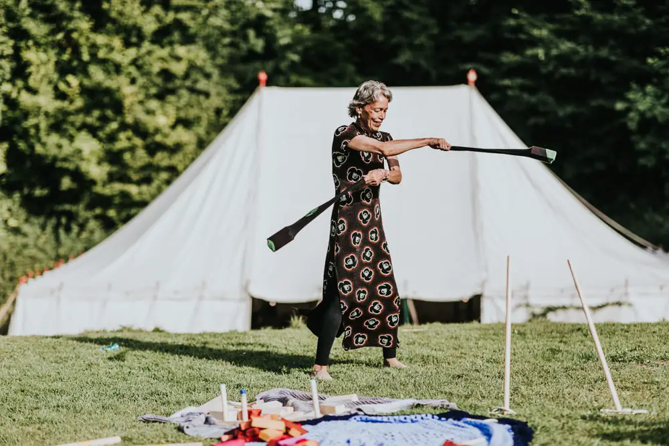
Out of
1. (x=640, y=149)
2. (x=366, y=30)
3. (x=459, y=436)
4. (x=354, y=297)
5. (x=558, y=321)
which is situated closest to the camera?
(x=459, y=436)

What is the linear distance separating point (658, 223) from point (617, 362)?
8.39 metres

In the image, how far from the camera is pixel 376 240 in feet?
28.7

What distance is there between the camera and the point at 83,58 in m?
18.9

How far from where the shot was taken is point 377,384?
26.9ft

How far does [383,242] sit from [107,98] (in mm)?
10765

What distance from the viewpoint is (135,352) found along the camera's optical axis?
10477mm

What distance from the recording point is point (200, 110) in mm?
19797

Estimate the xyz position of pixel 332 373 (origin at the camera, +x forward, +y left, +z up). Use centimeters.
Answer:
(884, 1, -77)

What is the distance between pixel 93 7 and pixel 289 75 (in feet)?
8.64

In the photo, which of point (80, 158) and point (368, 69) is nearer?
point (80, 158)

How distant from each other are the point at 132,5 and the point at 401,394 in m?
12.3

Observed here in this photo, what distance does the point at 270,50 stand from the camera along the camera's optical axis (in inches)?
854

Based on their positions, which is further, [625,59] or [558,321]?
[625,59]

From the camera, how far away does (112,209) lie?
19422 millimetres

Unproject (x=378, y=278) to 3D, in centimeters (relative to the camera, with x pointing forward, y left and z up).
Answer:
(871, -22, -28)

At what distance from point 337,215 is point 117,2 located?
1112cm

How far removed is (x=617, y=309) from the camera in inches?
498

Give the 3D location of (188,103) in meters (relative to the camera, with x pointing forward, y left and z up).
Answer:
(19.83, 1.66, 1.36)

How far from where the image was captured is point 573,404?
7.19m

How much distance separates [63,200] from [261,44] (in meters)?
3.30

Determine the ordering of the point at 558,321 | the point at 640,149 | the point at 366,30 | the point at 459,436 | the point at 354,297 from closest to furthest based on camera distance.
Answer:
1. the point at 459,436
2. the point at 354,297
3. the point at 558,321
4. the point at 640,149
5. the point at 366,30

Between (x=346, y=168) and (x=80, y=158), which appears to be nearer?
(x=346, y=168)
